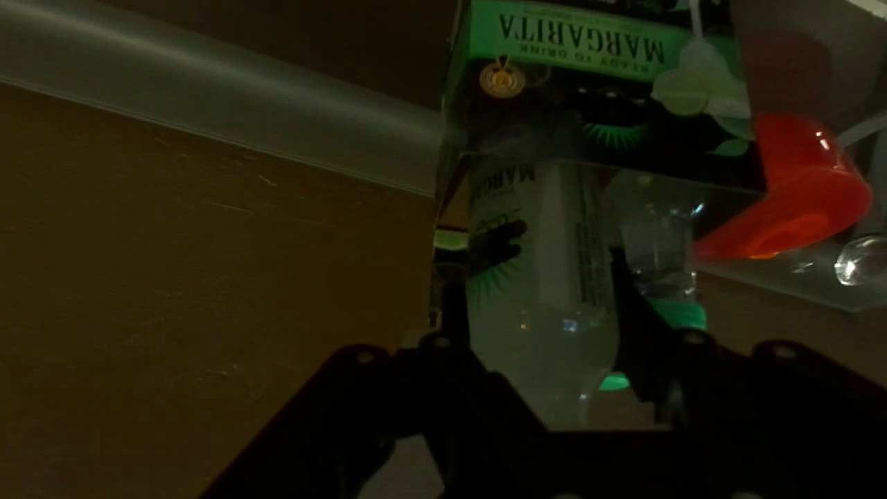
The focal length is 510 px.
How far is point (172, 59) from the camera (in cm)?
31.6
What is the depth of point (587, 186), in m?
0.170
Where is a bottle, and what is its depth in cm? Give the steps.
Pixel: (543, 326)
Edges: (466, 293), (612, 293)
Span in the image = 612 - 466 = 146 px
Real span ≈ 4.4 cm
Depth = focal length · real span / span in the image = 510 · 4.4 / 146 = 15.4 cm
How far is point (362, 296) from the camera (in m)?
0.397
